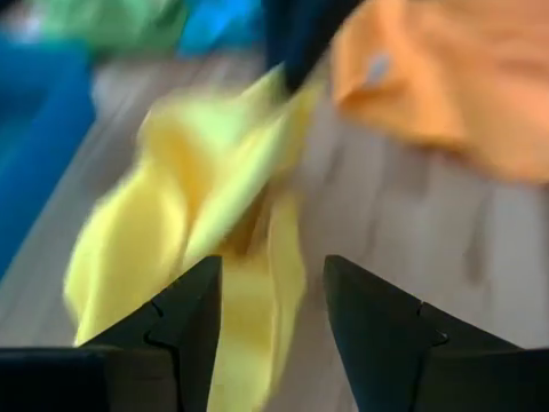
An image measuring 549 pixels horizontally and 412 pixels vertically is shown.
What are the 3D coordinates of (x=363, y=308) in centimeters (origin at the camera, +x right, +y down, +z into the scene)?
(1.9, 2.2, 8.1)

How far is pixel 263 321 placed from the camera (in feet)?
0.773

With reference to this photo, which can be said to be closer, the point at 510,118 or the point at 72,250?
the point at 72,250

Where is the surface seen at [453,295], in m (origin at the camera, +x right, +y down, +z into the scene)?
(0.130, 0.066, 0.279)

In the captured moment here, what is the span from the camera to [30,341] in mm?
252

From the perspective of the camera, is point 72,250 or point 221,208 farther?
point 72,250

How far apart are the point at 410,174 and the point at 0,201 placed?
332 millimetres

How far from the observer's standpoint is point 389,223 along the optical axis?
310mm

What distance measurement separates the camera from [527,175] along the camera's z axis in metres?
0.335

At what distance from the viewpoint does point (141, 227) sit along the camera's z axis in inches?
7.50

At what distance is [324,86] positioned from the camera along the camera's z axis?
395 millimetres

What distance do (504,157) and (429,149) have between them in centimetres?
6.3

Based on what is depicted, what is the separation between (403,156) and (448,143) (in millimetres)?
42

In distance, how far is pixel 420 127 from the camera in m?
0.355

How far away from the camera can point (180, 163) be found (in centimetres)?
20.1

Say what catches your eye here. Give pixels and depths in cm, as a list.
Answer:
- hanging cloth (208, 195): 19.6 cm

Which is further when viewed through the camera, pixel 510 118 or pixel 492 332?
pixel 510 118

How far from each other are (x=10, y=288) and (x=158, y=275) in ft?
0.561
